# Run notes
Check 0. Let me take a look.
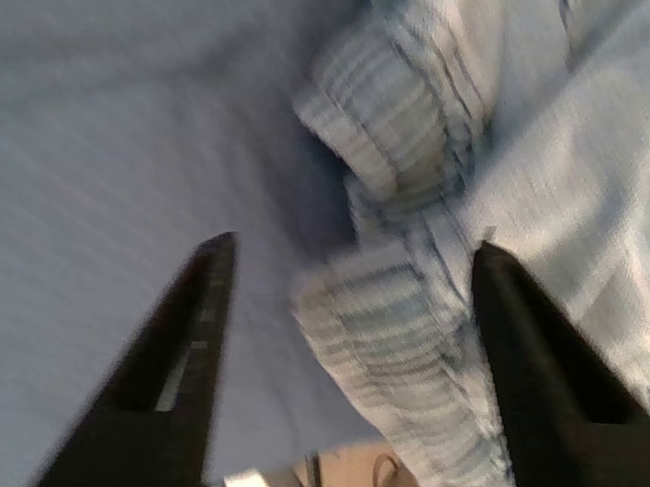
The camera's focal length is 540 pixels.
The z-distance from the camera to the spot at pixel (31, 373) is 17.4 centimetres.
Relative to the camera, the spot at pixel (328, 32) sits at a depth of 18.3 centimetres.
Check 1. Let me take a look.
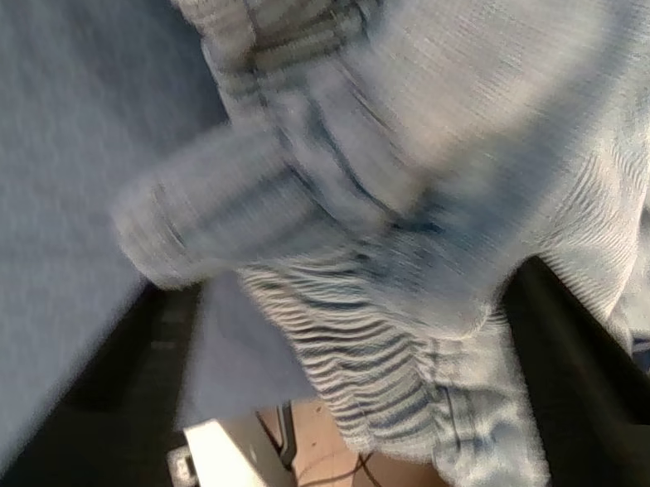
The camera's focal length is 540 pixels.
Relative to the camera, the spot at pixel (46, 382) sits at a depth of 15.6 centimetres.
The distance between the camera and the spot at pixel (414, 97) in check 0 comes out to 17.1 centimetres.
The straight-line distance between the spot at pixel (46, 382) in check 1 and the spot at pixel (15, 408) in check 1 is 1.2 centimetres.
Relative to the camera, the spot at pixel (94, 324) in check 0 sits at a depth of 17.8 centimetres.
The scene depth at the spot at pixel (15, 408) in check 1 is 15.4 centimetres.
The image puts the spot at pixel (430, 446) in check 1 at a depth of 16.2 centimetres.
